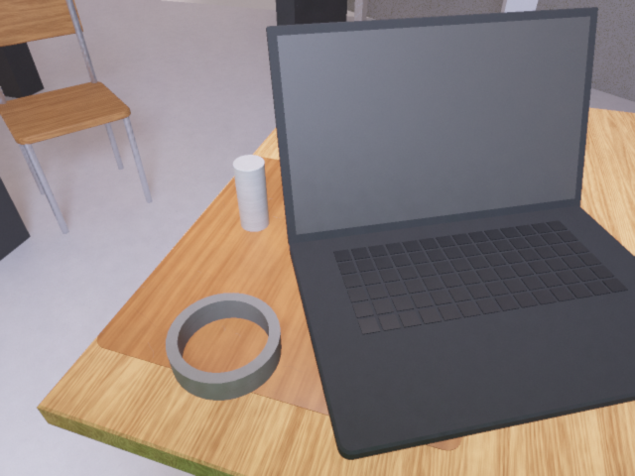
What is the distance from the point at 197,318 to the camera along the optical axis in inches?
16.39

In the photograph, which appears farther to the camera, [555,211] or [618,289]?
[555,211]

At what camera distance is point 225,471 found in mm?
329

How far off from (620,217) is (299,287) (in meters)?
0.400

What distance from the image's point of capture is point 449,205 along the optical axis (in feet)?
1.709

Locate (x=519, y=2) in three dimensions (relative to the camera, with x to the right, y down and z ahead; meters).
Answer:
(1.051, -1.227, 2.426)

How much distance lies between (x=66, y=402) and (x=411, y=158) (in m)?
0.390

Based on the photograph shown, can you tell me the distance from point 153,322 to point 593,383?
14.84 inches

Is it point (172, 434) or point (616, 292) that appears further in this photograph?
point (616, 292)

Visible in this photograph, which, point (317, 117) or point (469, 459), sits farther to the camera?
point (317, 117)

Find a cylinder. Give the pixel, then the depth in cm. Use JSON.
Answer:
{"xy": [251, 192], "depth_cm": 49.9}

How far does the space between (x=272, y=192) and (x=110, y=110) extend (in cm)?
161.0

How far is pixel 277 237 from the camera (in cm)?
52.6

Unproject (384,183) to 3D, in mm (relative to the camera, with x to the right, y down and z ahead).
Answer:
(72, -58, 500)

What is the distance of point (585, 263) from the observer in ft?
1.554

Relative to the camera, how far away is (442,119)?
49.2 centimetres

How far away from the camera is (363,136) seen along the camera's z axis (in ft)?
1.578

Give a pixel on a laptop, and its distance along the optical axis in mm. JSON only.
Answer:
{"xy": [448, 224], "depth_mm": 524}

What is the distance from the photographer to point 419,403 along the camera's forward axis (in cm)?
35.4
